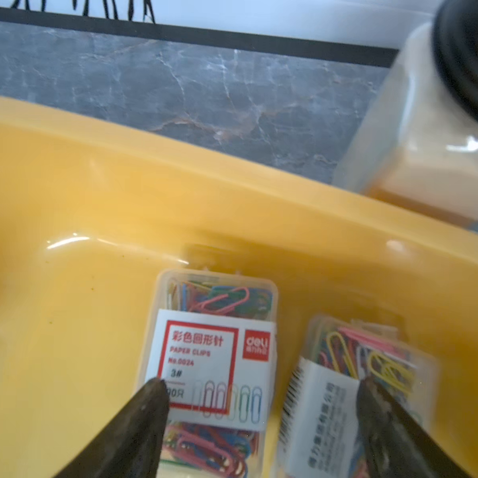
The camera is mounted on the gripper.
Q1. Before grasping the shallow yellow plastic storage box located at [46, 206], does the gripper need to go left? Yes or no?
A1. yes

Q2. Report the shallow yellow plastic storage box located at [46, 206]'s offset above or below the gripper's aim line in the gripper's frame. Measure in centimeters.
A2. up: 5

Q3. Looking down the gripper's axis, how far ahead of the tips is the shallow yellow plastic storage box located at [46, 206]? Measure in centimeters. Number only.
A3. 4

